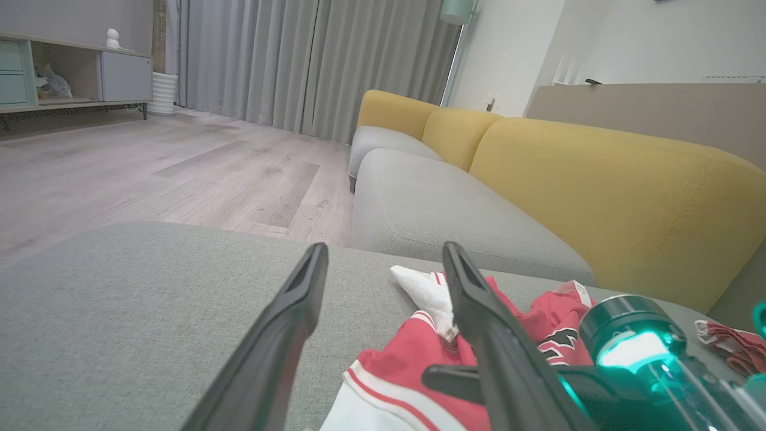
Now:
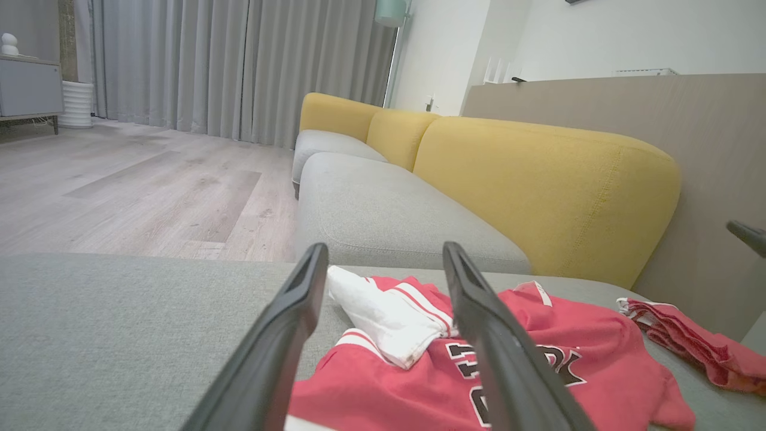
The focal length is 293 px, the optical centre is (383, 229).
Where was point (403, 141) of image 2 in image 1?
[461, 141]
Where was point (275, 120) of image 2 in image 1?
[334, 115]
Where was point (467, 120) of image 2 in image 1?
[531, 122]
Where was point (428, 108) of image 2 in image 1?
[489, 107]
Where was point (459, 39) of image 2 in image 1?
[528, 38]
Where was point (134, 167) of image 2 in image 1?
[210, 153]
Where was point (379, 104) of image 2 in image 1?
[437, 102]
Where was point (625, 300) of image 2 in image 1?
[704, 323]
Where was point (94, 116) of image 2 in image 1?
[176, 105]
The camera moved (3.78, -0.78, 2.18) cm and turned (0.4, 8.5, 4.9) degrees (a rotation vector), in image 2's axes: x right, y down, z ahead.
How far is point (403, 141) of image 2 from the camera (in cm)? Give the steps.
Match in image 1: (461, 141)
Lens distortion: small
Corrected for the turn = (461, 141) rotated by (-0.4, -8.5, -4.9) degrees = (408, 141)
Parallax in x = 408 − 403 = 5 px, too small to triangulate
Depth ≈ 178.9 cm
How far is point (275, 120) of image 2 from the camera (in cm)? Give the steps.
Match in image 1: (334, 115)
Lens distortion: small
Corrected for the turn = (334, 115) rotated by (-0.4, -8.5, -4.9) degrees = (278, 120)
Parallax in x = 278 − 275 = 3 px, too small to triangulate
Depth ≈ 322.6 cm
